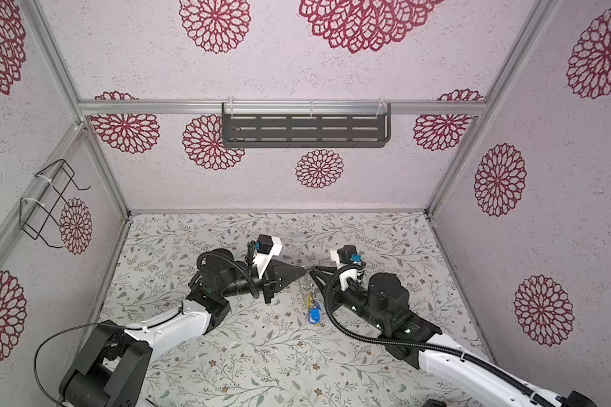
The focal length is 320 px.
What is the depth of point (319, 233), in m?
1.178
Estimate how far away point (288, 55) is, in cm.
85.8
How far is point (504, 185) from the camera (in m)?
0.920
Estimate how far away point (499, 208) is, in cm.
94.1
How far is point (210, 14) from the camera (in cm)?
78.3
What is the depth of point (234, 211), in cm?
125.2
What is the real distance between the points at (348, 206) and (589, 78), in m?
0.730
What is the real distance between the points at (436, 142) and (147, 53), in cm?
91.3
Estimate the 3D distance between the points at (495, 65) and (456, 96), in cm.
10.9
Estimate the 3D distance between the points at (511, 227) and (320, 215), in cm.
58.3
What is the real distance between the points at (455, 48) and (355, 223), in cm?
58.8
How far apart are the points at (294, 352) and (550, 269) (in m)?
0.657
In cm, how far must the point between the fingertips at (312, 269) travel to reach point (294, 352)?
27.3
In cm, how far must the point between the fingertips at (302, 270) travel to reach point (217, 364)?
36.7
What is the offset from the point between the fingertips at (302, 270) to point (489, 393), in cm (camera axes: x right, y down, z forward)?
24.3, 15.9, -26.4
